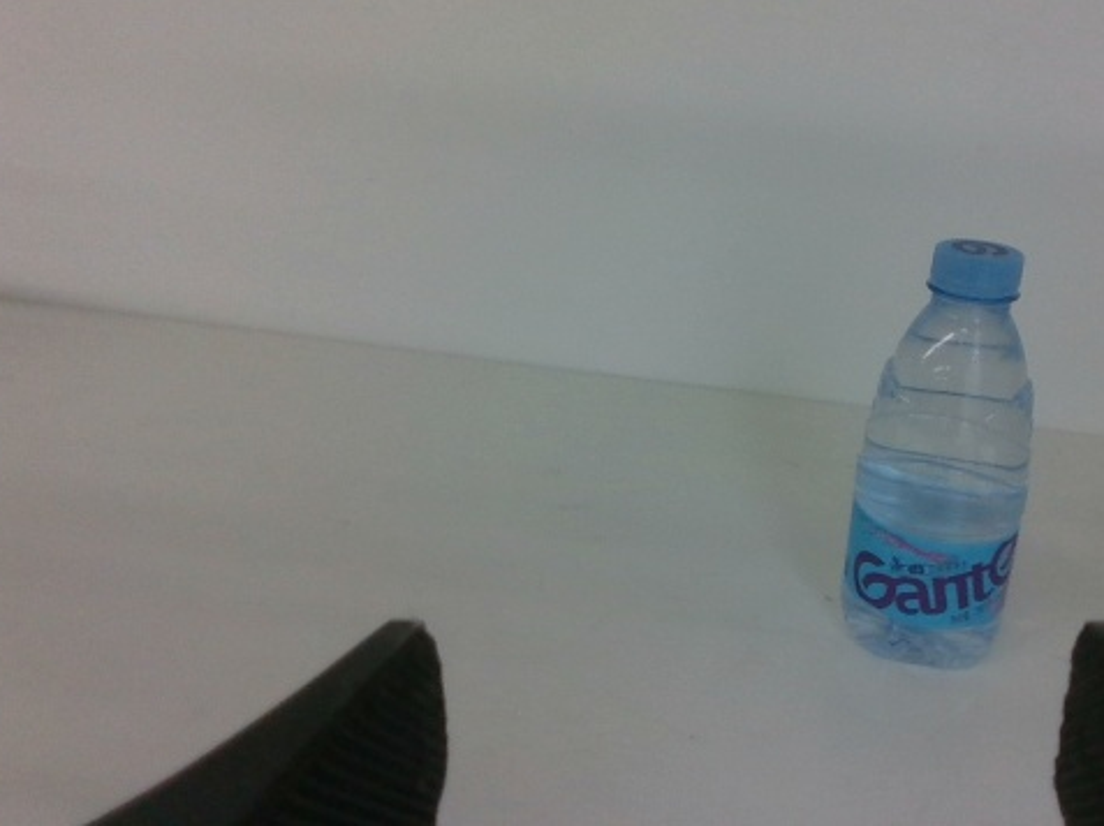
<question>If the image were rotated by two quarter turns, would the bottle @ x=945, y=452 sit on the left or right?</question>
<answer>left</answer>
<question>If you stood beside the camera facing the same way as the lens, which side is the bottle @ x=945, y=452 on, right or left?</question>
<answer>right</answer>
